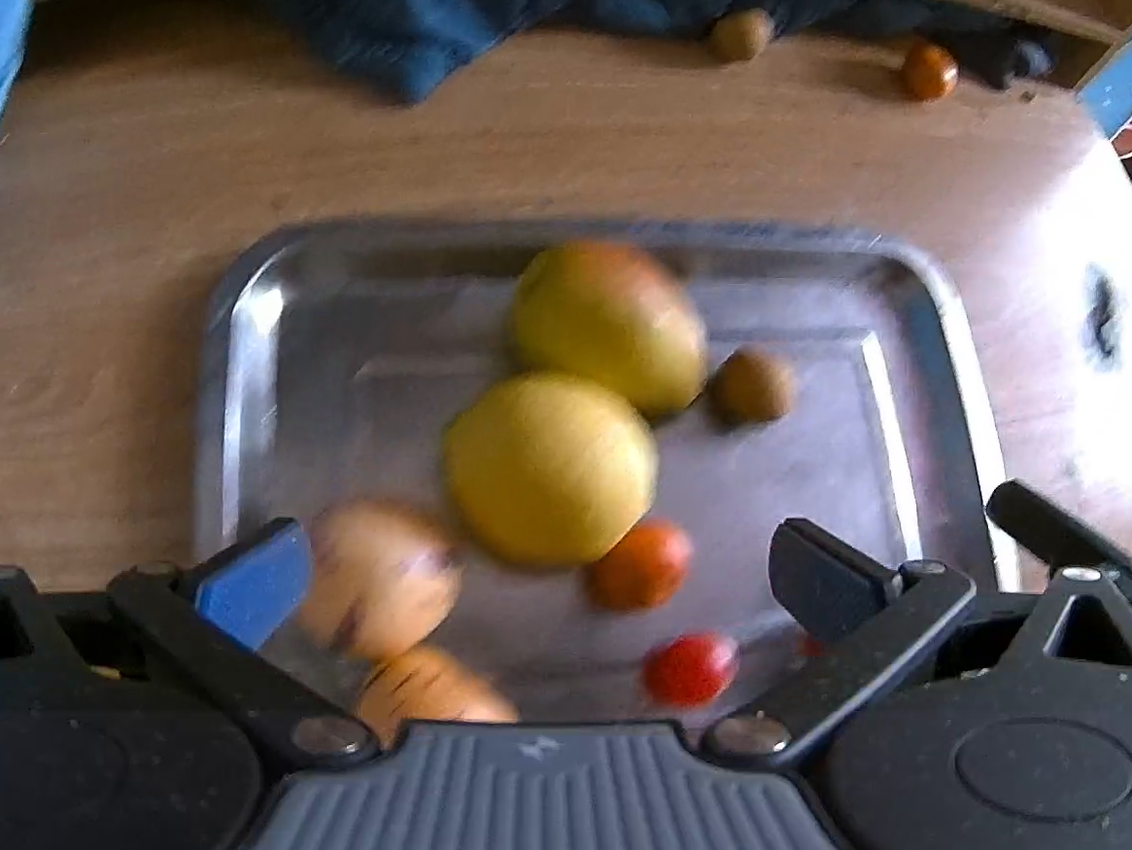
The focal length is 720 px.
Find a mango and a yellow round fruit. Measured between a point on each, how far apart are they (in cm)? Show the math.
Mango: pixel (612, 324), depth ≈ 22.0 cm
Yellow round fruit: pixel (549, 470), depth ≈ 19.8 cm
Gap in the image plane ≈ 4.5 cm
Depth gap = 22.0 - 19.8 = 2.2 cm
Distance = √(gap in the image plane² + depth gap²) = √(4.5² + 2.2²) = 5.0 cm
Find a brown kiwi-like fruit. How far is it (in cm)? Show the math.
Location: (750, 387)
Edge pixels: (744, 346), (756, 424)
Span in pixels = √((756 - 744)² + (424 - 346)²) = 79 px
Physical span ≈ 2.9 cm
Distance = focal length × physical span / span in pixels = 720 × 2.9 / 79 = 26.4 cm
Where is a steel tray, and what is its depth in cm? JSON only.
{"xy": [243, 358], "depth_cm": 23.7}
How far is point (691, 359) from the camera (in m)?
0.24
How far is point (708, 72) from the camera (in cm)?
33.4
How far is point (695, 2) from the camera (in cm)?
32.3
